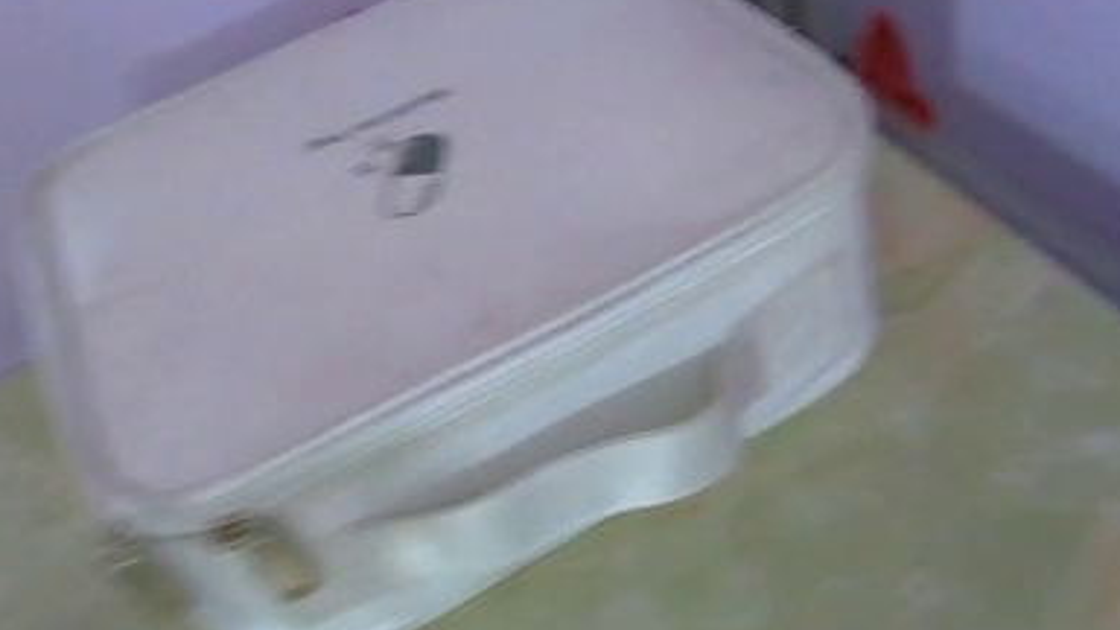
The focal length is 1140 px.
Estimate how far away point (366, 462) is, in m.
0.303
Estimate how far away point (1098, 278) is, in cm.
45.2
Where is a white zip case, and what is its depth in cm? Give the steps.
Position in the image: (453, 258)
Edge pixels: (77, 469), (859, 85)
Size in the image = √((859 - 77)² + (469 - 85)²) = 871 px
True size ≈ 25.2 cm
Depth = focal length · true size / size in the image = 1140 · 25.2 / 871 = 33.0 cm
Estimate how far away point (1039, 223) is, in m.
0.482
